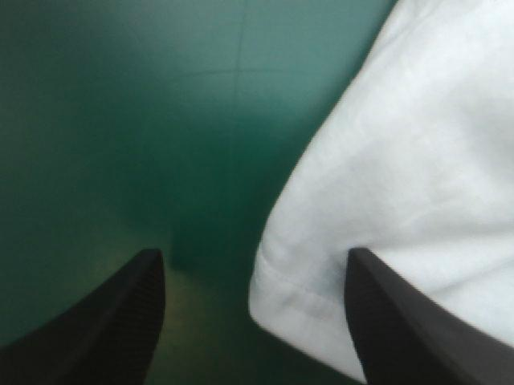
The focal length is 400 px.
[request] In the wrist cam, what up/down offset separates the end effector's pointing axis from the T-shirt @ <401, 177>? Use a full sentence.
[reply] To bring the jaws onto the T-shirt @ <401, 177> vertically in the wrist view, the gripper should travel 1.2 inches up.
[request] The gripper must shift which way to line up with the T-shirt @ <401, 177>, left or right? Use a full sentence.
[reply] The lateral correction needed for the T-shirt @ <401, 177> is to the right.
[request] What's the depth to the T-shirt @ <401, 177>? Use a full sentence.
[reply] The camera is separated from the T-shirt @ <401, 177> by 4.5 inches.
